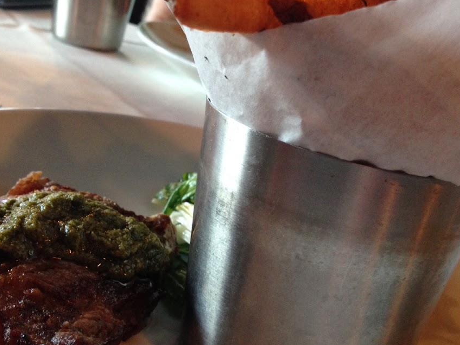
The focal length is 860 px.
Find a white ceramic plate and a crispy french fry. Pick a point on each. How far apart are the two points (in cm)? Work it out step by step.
White ceramic plate: at (167, 40), depth ≈ 72.6 cm
Crispy french fry: at (251, 5), depth ≈ 29.9 cm
Gap in the image plane ≈ 7.5 cm
Depth gap = 72.6 - 29.9 = 42.7 cm
Total distance = √(gap in the image plane² + depth gap²) = √(7.5² + 42.7²) = 43.4 cm
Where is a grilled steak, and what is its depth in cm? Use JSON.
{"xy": [33, 301], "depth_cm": 36.7}
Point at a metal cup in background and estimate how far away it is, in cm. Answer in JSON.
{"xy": [92, 2], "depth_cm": 71.3}
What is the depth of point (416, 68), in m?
0.306
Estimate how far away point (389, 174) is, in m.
0.328
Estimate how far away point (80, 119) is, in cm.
50.3
